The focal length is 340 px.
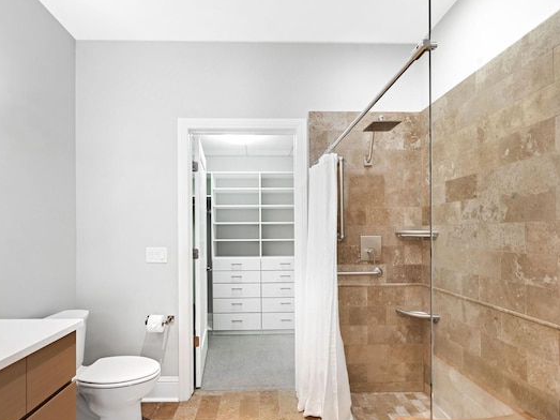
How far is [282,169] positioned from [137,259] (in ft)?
9.25

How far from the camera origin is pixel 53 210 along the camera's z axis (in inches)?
84.4

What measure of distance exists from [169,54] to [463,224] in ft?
7.93

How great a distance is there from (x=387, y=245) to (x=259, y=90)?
4.92 feet

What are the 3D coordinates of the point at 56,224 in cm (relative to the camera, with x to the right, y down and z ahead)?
(-150, 10, 217)

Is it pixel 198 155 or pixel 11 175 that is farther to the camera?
pixel 198 155

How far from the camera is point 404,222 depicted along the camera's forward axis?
249cm

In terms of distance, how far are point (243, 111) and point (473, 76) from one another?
1879mm

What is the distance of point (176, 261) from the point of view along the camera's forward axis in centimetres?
247

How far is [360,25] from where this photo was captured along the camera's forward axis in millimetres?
2424

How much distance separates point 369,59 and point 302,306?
193 centimetres

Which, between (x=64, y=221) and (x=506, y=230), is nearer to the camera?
(x=506, y=230)

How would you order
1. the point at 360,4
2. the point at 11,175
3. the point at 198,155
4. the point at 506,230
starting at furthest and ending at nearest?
1. the point at 198,155
2. the point at 360,4
3. the point at 11,175
4. the point at 506,230

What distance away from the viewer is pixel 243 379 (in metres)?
2.76

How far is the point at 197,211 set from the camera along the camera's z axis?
2.72 metres

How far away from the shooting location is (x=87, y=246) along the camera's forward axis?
2430 mm

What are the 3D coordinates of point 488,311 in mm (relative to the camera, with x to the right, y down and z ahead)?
(468, 229, 767)

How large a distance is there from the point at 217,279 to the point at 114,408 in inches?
93.8

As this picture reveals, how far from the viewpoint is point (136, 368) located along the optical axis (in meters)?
1.98

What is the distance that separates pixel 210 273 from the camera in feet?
14.4

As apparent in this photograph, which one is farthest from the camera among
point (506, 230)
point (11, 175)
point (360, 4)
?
point (360, 4)

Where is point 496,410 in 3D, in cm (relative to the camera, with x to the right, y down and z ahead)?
(47, 44, 73)
